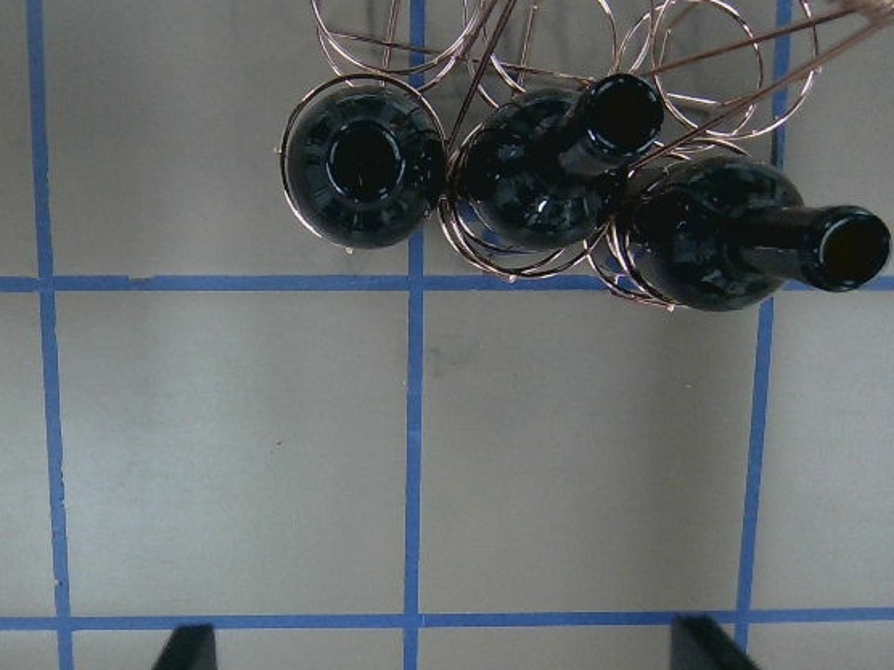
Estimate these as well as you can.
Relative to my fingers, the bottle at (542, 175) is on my right.
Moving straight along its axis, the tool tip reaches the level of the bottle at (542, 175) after 15.0 centimetres.
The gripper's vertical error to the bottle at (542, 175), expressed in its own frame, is 12.0 centimetres up.
